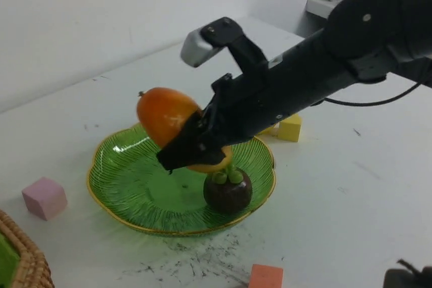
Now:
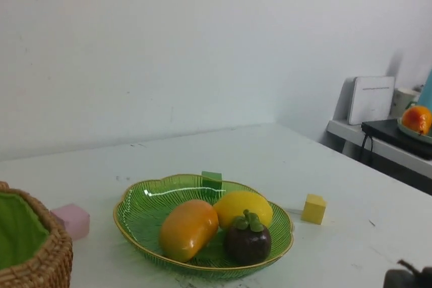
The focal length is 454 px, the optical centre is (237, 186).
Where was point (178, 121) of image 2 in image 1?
[139, 39]
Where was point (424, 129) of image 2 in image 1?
out of view
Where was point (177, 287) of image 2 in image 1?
[166, 250]
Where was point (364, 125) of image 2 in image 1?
[343, 1]
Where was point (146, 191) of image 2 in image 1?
[117, 148]
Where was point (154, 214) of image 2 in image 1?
[131, 167]
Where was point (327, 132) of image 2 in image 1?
[307, 13]
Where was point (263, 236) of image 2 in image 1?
[243, 183]
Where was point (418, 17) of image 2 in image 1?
out of view
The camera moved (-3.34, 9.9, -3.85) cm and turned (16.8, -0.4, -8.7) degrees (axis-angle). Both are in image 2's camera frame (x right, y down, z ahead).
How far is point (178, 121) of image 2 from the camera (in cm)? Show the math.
Match in image 1: (139, 39)
Lens distortion: small
With the camera's turn undone = (139, 39) rotated by (-16.8, 0.4, 8.7) degrees = (160, 165)
Parallax in y = 165 - 121 = 44 px
Pixels from centre = 165 - 186 = -21 px
Depth = (focal length × move down - pixels from centre × move ahead) / parallax = (454 × 9.9 - (-21) × (-3.85)) / 44 = (4494.6 - 80.85) / 44 = 4413.75 / 44 = 100.3 cm
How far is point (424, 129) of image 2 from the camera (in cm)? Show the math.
Match in image 1: out of view, so can't triangulate
Depth by eye ≈ 129.9 cm
